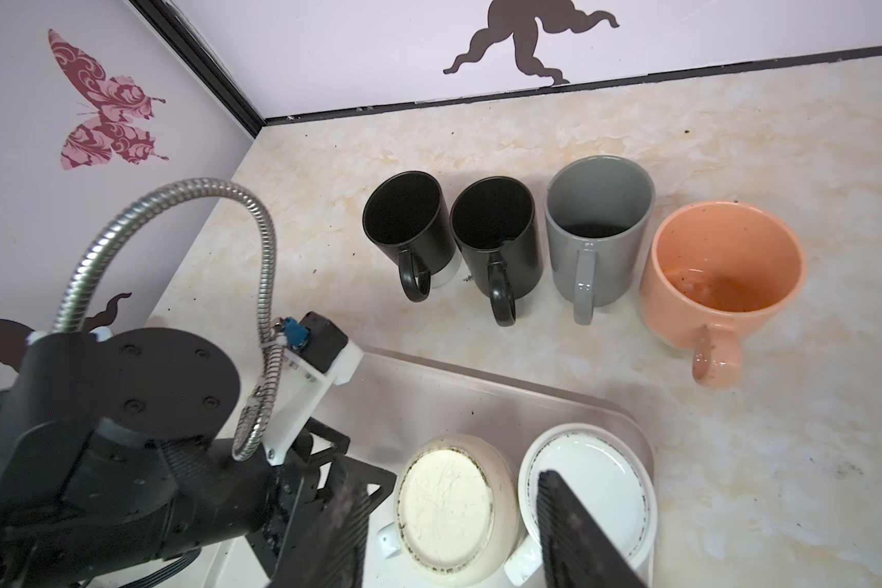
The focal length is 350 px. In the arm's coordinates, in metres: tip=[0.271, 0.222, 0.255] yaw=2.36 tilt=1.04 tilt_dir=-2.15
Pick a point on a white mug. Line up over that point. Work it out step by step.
White mug: at (456, 529)
Going straight down, the gripper lands at: (527, 505)
Offset right in the image ≈ -0.045 m
Offset up in the image ≈ -0.012 m
Image right, in the arm's axes = (cos(yaw), sin(yaw)) = (cos(2.36), sin(2.36)) = (-0.710, 0.704)
Image up, in the arm's axes = (-sin(yaw), cos(yaw)) = (-0.704, -0.710)
Move = offset right * image right + offset up * image up = -0.045 * (-0.710, 0.704) + (-0.012) * (-0.704, -0.710) = (0.040, -0.023) m
Target = tip + move = (0.271, 0.222) + (0.040, -0.023) = (0.311, 0.199) m
Distance to move = sqrt(0.040^2 + (-0.023)^2) = 0.046 m
Lined up before the move (within 0.02 m)? 0.046 >= 0.02, so no
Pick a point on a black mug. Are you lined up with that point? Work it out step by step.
Black mug: at (494, 228)
Going straight down, the gripper lands at: (527, 505)
Offset right in the image ≈ -0.010 m
Offset up in the image ≈ 0.246 m
Image right, in the arm's axes = (cos(yaw), sin(yaw)) = (cos(2.36), sin(2.36)) = (-0.710, 0.704)
Image up, in the arm's axes = (-sin(yaw), cos(yaw)) = (-0.704, -0.710)
Move = offset right * image right + offset up * image up = -0.010 * (-0.710, 0.704) + 0.246 * (-0.704, -0.710) = (-0.166, -0.182) m
Target = tip + move = (0.271, 0.222) + (-0.166, -0.182) = (0.105, 0.040) m
Distance to move = sqrt((-0.166)^2 + (-0.182)^2) = 0.246 m
Lined up (within 0.02 m)? 0.246 >= 0.02, so no
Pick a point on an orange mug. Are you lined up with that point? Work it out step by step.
Orange mug: at (724, 272)
Going straight down, the gripper lands at: (527, 505)
Offset right in the image ≈ 0.184 m
Offset up in the image ≈ 0.165 m
Image right, in the arm's axes = (cos(yaw), sin(yaw)) = (cos(2.36), sin(2.36)) = (-0.710, 0.704)
Image up, in the arm's axes = (-sin(yaw), cos(yaw)) = (-0.704, -0.710)
Move = offset right * image right + offset up * image up = 0.184 * (-0.710, 0.704) + 0.165 * (-0.704, -0.710) = (-0.247, 0.012) m
Target = tip + move = (0.271, 0.222) + (-0.247, 0.012) = (0.024, 0.234) m
Distance to move = sqrt((-0.247)^2 + 0.012^2) = 0.247 m
Lined up (within 0.02 m)? 0.247 >= 0.02, so no
